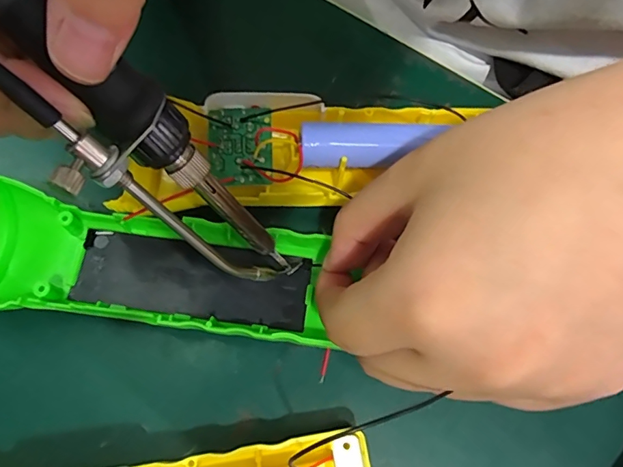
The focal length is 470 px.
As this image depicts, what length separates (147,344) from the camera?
0.608 ft

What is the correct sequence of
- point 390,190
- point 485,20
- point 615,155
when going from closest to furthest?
point 615,155, point 390,190, point 485,20

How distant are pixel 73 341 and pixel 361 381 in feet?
0.380

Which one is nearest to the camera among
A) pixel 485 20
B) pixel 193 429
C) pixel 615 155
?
pixel 615 155

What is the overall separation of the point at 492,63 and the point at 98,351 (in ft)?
0.785

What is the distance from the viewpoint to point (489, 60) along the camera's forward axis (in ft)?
0.855

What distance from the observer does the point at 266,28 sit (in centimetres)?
25.0

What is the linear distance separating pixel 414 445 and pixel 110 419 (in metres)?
0.114

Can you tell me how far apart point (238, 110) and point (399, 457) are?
14.7cm

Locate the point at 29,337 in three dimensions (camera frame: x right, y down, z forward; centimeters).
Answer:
(-11.4, 4.2, 18.9)

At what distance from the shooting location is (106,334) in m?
0.188

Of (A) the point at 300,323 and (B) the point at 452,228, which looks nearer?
(B) the point at 452,228

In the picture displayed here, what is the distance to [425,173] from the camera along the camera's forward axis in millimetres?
133

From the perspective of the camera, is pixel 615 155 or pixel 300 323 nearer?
pixel 615 155

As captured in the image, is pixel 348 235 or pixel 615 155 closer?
pixel 615 155

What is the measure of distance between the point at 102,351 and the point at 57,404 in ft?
0.081

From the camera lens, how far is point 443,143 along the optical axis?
0.444 feet

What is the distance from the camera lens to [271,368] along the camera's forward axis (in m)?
0.186

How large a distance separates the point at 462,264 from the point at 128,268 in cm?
13.4

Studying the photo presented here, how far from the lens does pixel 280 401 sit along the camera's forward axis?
0.182 meters

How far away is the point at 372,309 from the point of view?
0.398 feet

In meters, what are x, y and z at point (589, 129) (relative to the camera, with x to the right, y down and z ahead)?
(0.063, -0.024, 0.110)

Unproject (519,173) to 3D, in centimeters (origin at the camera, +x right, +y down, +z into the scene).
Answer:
(4.8, -1.4, 11.1)
